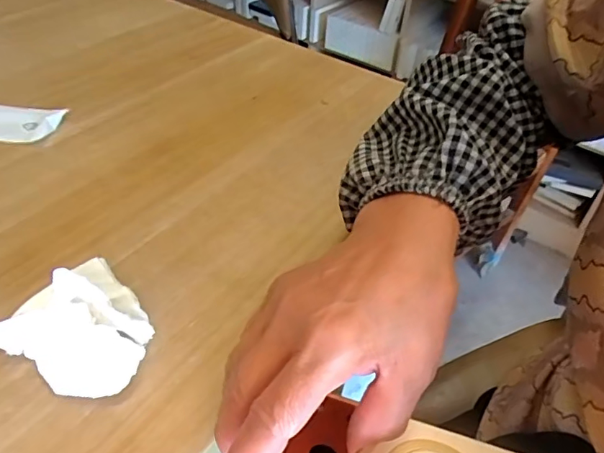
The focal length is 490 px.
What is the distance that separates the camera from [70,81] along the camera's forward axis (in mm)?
527

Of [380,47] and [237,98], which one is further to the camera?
[380,47]

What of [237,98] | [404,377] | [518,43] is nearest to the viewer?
[404,377]

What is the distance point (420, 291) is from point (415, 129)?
11.7 centimetres

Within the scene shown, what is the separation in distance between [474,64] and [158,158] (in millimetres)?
273

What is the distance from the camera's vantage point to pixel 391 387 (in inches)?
8.40

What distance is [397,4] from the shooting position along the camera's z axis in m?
1.330

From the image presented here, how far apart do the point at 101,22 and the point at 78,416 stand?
1.789 ft

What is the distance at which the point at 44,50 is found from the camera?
1.902 feet

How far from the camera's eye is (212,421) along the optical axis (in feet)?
0.867

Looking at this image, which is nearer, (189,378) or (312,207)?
(189,378)

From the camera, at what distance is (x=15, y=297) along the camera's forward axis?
31.4cm

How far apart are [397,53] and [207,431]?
4.392 ft

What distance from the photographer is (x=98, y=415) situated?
0.263m

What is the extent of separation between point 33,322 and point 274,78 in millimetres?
372

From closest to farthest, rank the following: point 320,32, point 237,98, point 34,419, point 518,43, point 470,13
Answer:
point 34,419 → point 518,43 → point 237,98 → point 470,13 → point 320,32

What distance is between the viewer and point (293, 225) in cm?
38.1

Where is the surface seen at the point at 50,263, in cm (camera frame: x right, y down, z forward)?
(-17.7, 2.6, 34.2)

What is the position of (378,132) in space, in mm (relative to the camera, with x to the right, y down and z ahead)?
(50, -62, 321)

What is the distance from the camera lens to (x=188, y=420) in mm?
264

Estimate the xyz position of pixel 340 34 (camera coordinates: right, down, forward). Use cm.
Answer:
(11.3, -56.6, 144.3)

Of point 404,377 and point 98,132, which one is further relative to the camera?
point 98,132

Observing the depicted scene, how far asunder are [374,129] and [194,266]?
15.7 cm
